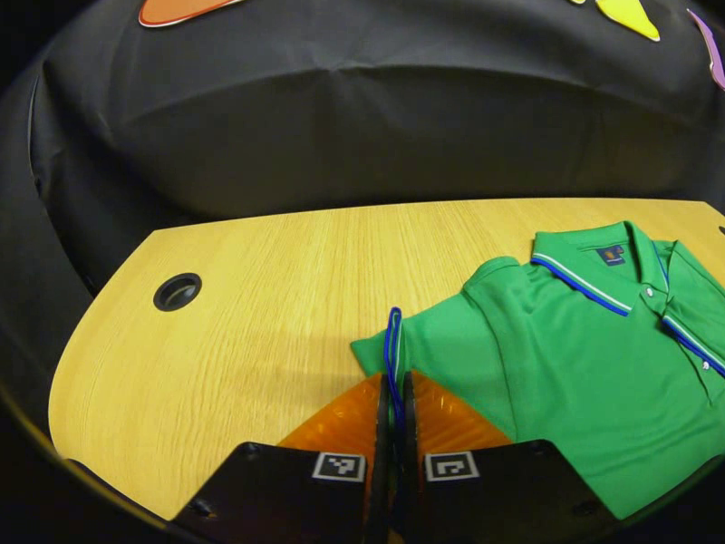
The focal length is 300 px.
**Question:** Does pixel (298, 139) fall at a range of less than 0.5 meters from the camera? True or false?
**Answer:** True

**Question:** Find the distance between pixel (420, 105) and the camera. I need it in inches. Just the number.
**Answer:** 9.5

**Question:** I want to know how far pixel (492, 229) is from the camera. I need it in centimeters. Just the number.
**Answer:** 25.1

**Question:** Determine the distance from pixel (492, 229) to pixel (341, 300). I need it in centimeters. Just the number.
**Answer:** 16.1

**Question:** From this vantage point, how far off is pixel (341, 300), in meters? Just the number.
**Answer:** 0.203

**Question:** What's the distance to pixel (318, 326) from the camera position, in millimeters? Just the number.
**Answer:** 187

